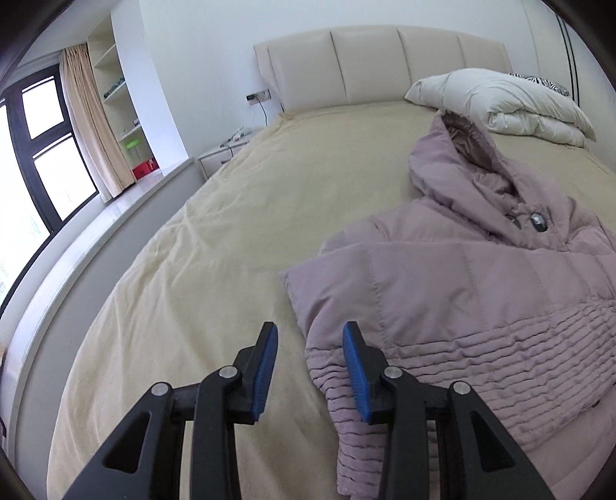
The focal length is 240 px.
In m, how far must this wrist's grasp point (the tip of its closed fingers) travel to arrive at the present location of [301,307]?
0.035

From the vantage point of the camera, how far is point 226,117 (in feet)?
4.819

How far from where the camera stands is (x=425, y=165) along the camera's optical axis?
0.861ft

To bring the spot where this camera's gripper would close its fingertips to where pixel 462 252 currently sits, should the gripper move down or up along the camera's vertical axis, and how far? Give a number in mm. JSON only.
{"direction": "up", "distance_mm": 44}

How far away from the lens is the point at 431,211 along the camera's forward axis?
20.4 centimetres

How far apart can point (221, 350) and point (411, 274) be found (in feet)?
0.520

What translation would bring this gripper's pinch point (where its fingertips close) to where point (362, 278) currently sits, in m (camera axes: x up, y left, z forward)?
(0.027, -0.035, 0.017)

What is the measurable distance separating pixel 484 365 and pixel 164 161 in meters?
1.997

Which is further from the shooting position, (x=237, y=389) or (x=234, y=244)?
(x=234, y=244)

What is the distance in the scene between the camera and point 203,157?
4.621ft

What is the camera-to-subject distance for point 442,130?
282mm

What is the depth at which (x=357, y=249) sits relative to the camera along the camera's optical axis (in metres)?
0.161

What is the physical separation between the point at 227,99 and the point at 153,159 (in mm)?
765

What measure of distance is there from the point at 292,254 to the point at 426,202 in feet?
0.517

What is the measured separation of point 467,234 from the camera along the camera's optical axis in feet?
0.568

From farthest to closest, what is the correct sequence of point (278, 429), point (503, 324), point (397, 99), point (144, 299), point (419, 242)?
1. point (397, 99)
2. point (144, 299)
3. point (419, 242)
4. point (278, 429)
5. point (503, 324)

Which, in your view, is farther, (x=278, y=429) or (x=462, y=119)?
(x=462, y=119)

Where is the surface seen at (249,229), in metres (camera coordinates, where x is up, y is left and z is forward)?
(0.051, 0.083, 0.323)

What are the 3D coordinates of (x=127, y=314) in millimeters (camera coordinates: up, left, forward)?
(-67, 250, 250)

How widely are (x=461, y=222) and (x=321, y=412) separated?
0.661 ft

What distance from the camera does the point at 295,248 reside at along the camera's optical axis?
267mm

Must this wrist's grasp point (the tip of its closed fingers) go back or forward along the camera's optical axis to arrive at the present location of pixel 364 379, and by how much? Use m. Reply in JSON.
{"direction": "back", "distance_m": 0.057}

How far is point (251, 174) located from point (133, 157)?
1.783m

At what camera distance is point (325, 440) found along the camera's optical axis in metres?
0.113

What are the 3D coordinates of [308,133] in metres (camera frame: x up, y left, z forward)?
(0.475, -0.001, 0.750)

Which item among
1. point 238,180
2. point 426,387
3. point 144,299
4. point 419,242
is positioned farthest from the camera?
point 238,180
